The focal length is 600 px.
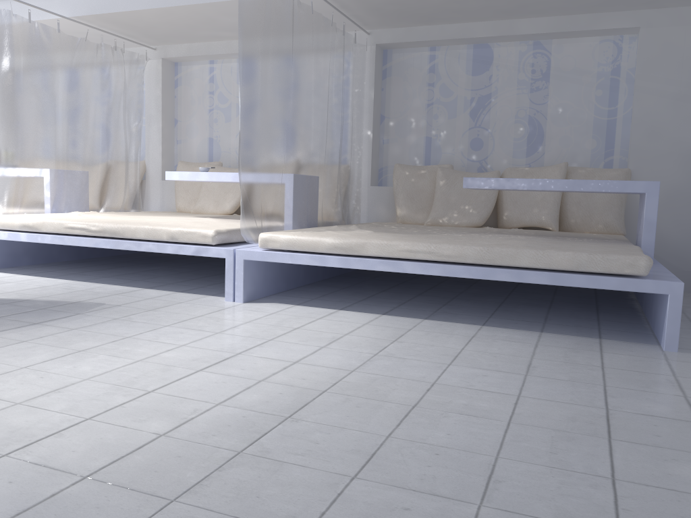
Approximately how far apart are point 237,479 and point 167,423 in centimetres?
38

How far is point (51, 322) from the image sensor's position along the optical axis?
2.71 meters

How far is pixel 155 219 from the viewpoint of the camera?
4.17 metres

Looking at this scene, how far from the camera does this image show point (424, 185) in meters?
4.87

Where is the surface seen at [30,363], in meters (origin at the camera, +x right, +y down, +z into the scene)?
(-1.10, 0.36, 2.09)

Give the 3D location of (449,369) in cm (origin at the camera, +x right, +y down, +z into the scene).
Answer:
(38, 40, 219)

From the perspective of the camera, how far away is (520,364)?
2.28 metres

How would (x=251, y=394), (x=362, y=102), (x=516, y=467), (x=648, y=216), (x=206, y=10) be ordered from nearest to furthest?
(x=516, y=467)
(x=251, y=394)
(x=648, y=216)
(x=206, y=10)
(x=362, y=102)

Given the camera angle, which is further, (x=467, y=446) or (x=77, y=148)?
(x=77, y=148)

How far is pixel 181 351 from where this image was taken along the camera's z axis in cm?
231

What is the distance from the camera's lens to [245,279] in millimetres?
3352

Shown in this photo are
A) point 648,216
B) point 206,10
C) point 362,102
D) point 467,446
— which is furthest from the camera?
point 362,102

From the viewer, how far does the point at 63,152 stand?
16.3 feet

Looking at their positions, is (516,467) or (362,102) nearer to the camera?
(516,467)

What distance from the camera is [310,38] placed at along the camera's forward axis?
3986mm

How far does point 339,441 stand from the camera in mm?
1515

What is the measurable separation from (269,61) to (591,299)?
2.51m

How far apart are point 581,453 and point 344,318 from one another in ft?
5.45

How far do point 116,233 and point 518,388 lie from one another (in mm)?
2637

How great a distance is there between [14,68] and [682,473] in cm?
477

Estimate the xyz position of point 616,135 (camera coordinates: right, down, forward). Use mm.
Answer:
(2069, -941, 4571)

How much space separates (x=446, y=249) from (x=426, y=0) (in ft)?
7.25

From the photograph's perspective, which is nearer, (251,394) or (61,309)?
(251,394)
